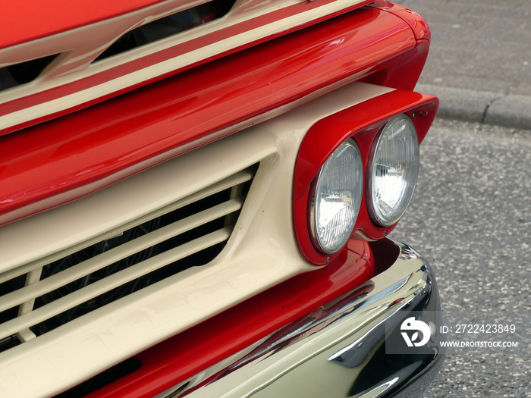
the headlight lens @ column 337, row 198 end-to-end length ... 0.15 m
